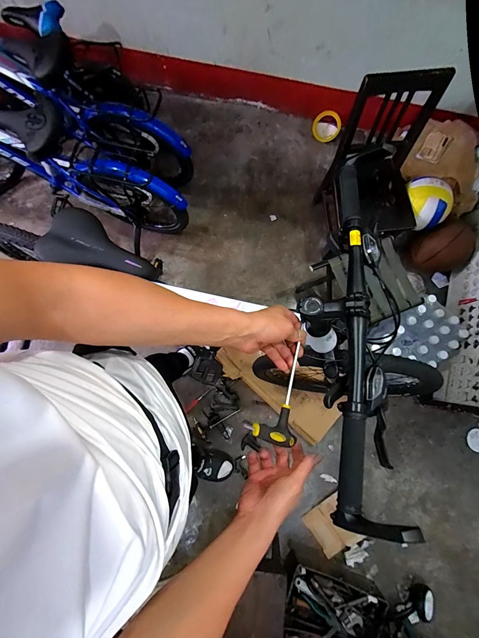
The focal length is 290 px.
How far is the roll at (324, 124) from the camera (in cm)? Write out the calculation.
Opposite edges: (326, 110), (326, 143)
True size ~ 16.9 cm
Size in the image = 143 - 110 = 33 px
Distance from the camera = focal length * true size / size in the image = 290 * 16.9 / 33 = 148.5 cm
